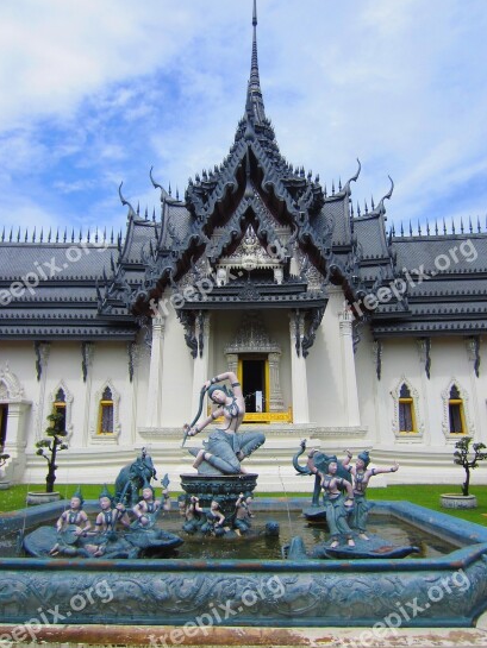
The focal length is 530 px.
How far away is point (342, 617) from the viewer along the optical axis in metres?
3.74

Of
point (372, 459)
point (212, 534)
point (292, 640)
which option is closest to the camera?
point (292, 640)

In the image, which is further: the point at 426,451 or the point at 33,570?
the point at 426,451

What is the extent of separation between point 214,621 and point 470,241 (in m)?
20.1

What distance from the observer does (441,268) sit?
1967 centimetres

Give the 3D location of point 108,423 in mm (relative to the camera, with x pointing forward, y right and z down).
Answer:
(17270, -4364, 3239)

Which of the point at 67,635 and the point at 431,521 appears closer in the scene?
the point at 67,635

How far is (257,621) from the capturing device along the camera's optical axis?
3.74m

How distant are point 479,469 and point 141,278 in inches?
478

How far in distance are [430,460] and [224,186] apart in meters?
10.1

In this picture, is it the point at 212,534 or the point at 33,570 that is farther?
the point at 212,534

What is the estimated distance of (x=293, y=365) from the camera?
14.7 m

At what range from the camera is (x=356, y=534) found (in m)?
5.16

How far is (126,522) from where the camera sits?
5.39 m

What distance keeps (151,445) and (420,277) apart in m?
11.3

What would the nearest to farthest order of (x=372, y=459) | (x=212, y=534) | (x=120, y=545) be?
(x=120, y=545) < (x=212, y=534) < (x=372, y=459)

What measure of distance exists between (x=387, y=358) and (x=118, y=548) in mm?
13804

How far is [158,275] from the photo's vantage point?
49.8 feet

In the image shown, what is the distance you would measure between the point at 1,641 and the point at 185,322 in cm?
1170

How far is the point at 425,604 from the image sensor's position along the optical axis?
3.76 metres

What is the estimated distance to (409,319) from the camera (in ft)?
55.5

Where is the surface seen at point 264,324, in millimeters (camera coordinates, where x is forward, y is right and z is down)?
(15895, 641, -5)

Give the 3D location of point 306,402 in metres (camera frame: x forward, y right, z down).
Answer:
(14.30, 1.69, 2.10)
